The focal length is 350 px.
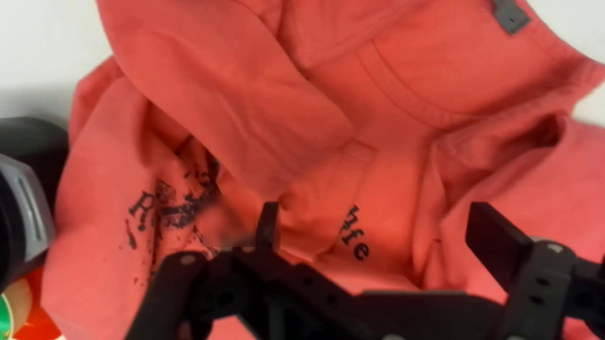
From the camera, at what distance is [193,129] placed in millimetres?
204

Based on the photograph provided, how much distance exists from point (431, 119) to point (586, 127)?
8.3cm

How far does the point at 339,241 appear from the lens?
0.24 meters

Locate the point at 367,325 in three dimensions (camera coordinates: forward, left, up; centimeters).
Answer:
(7.4, -1.3, -3.3)

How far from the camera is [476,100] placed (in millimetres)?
224

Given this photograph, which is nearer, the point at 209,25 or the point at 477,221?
the point at 477,221

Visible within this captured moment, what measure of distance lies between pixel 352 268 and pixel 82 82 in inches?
8.42

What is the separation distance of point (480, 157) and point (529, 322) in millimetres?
158

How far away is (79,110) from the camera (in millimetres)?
224

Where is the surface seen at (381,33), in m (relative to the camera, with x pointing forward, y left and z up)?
(0.221, -0.049, 0.088)

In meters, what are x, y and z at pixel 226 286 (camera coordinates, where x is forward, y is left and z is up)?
(0.113, 0.026, -0.038)

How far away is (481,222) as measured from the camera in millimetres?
147

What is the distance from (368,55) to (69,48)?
0.700 ft

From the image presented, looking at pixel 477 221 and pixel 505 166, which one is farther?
pixel 505 166

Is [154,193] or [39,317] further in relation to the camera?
[39,317]

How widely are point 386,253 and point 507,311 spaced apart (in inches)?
6.38

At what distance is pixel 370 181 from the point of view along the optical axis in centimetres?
23.5

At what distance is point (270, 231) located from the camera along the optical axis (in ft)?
0.42

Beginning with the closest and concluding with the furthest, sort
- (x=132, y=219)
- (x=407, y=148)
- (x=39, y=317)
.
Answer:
(x=132, y=219) → (x=407, y=148) → (x=39, y=317)

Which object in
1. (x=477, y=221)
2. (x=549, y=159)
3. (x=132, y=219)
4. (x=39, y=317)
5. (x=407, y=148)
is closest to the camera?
(x=477, y=221)

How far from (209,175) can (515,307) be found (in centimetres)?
19.0

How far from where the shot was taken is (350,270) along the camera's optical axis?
0.22m

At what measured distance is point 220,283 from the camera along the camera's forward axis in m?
0.11
